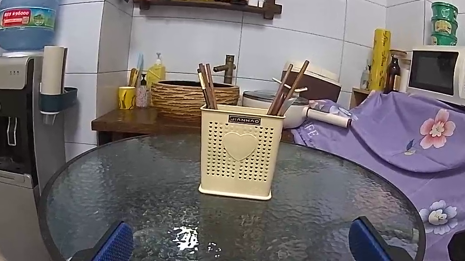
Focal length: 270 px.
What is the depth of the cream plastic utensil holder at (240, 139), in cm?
46.5
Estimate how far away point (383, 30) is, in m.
1.238
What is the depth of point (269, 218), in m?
0.427
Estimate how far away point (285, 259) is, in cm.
32.9
